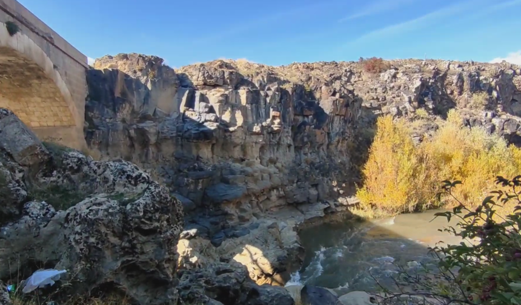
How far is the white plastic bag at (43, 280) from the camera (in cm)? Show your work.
Opposite edges: (24, 284), (66, 270)
Actual size: about 36.4 cm
Size in pixels = sqrt((66 - 24)^2 + (284 - 270)^2) = 44 px
Focal length: about 330 px
Depth = focal length * actual size / size in pixels = 330 * 36.4 / 44 = 273.0 cm
